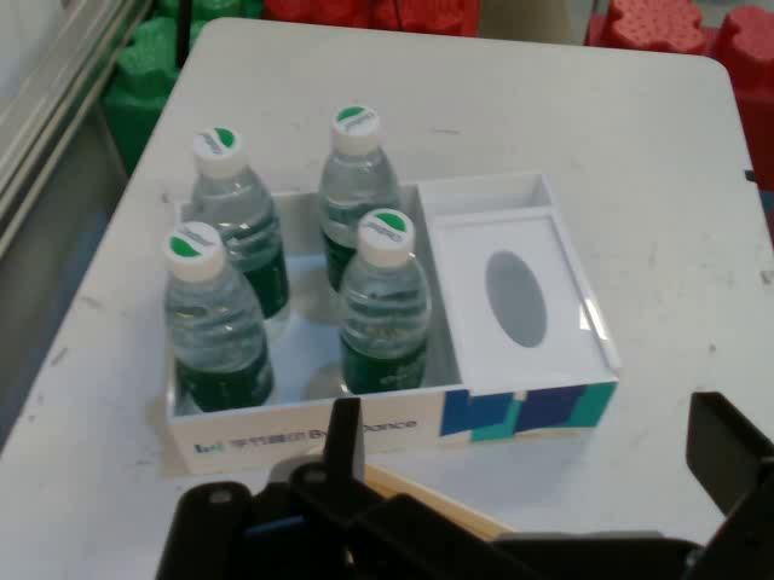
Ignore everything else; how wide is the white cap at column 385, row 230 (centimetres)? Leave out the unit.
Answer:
3.1
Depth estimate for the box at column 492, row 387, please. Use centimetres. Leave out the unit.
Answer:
48.2
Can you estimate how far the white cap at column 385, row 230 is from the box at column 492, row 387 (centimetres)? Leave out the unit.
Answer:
14.0
